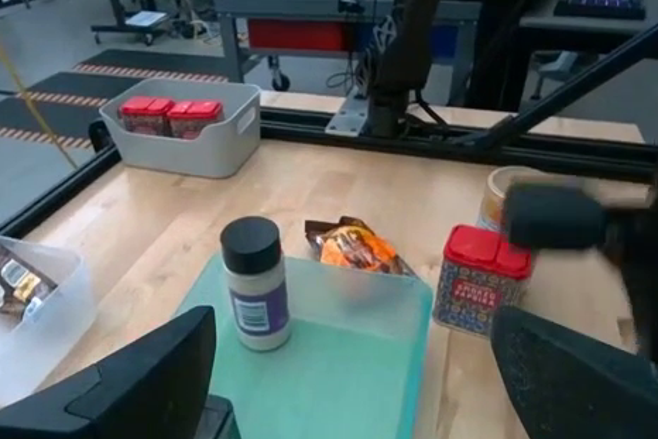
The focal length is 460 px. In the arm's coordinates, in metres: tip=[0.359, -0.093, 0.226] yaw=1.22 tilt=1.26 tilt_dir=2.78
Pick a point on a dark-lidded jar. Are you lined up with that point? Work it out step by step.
Dark-lidded jar: pixel (256, 283)
Where the gripper would land if it went straight down: below the image
Gap right in the image ≈ -0.049 m
Gap up in the image ≈ 0.182 m
Image right, in the arm's axes = (cos(yaw), sin(yaw)) = (cos(1.22), sin(1.22)) = (0.344, 0.939)
Image up, in the arm's axes = (-sin(yaw), cos(yaw)) = (-0.939, 0.344)
Move = gap right · image right + gap up · image up = -0.049 · (0.344, 0.939) + 0.182 · (-0.939, 0.344) = (-0.188, 0.017) m
New position = tip + move = (0.359, -0.093) + (-0.188, 0.017) = (0.171, -0.076) m
Distance to move = √((-0.188)² + 0.017²) = 0.189 m
Lined up (within 0.02 m)? 0.189 ≥ 0.02, so no
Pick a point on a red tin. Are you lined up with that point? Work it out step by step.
Red tin: pixel (477, 281)
Where the gripper would land if it went straight down: below the image
Gap right in the image ≈ 0.125 m
Gap up in the image ≈ 0.198 m
Image right, in the arm's axes = (cos(yaw), sin(yaw)) = (cos(1.22), sin(1.22)) = (0.344, 0.939)
Image up, in the arm's axes = (-sin(yaw), cos(yaw)) = (-0.939, 0.344)
Move = gap right · image right + gap up · image up = 0.125 · (0.344, 0.939) + 0.198 · (-0.939, 0.344) = (-0.143, 0.185) m
New position = tip + move = (0.359, -0.093) + (-0.143, 0.185) = (0.216, 0.092) m
Distance to move = √((-0.143)² + 0.185²) = 0.234 m
Lined up (within 0.02 m)? 0.234 ≥ 0.02, so no
